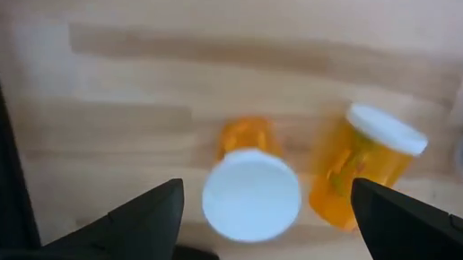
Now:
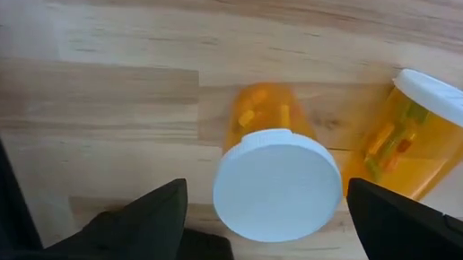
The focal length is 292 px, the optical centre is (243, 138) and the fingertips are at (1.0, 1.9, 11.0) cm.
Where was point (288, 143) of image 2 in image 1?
[257, 160]
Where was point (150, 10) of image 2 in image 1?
[156, 60]
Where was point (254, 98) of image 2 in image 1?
[237, 128]
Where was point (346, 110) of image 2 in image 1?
[310, 138]
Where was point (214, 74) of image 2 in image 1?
[204, 110]
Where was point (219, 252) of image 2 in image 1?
out of view
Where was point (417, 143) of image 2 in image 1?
[369, 164]
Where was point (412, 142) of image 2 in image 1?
[365, 163]
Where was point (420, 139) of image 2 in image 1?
[370, 160]
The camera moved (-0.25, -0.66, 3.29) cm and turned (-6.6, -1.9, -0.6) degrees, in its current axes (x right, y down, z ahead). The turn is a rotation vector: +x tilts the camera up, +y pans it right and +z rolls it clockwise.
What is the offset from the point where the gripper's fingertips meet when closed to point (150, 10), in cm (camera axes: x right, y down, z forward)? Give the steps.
Same point in image 1: (156, 60)
Lens distortion: small
Without the rotation = (156, 60) rotated by (6.6, 1.9, 0.6) degrees = (164, 23)
Parallax in x = 164 - 150 = 14 px
Pixels from centre = 164 - 243 = -79 px
Depth = (focal length × move right - pixels from centre × move ahead) / parallax = (292 × (-0.25) - (-79) × 3.29) / 14 = (-73 - (-259.91)) / 14 = 186.91 / 14 = 13.4 cm
Right of the camera = (x - centre x) × depth / focal length = (150 - 243) × 13.4 / 292 = -4.3 cm
Down from the camera = (y - centre y) × depth / focal length = (10 - 138) × 13.4 / 292 = -5.9 cm
From the fingertips = (right, down, depth) - fingertips = (-4.3, -5.9, 13.4) - (1.0, 1.9, 11.0) = (-5.3, -7.8, 2.4) cm
Is that point where the fingertips would close? no
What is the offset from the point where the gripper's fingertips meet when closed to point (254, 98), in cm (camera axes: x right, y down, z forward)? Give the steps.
Same point in image 1: (237, 128)
Lens distortion: small
Without the rotation = (237, 128) rotated by (6.6, 1.9, 0.6) degrees = (247, 94)
Parallax in x = 247 - 254 = -7 px, too small to triangulate
Depth by eye ≈ 14.7 cm
Right of the camera = (x - centre x) × depth / focal length = (254 - 243) × 14.7 / 292 = 0.6 cm
Down from the camera = (y - centre y) × depth / focal length = (98 - 138) × 14.7 / 292 = -2.0 cm
From the fingertips = (right, down, depth) - fingertips = (0.6, -2.0, 14.7) - (1.0, 1.9, 11.0) = (-0.4, -3.9, 3.7) cm
Is that point where the fingertips would close? no
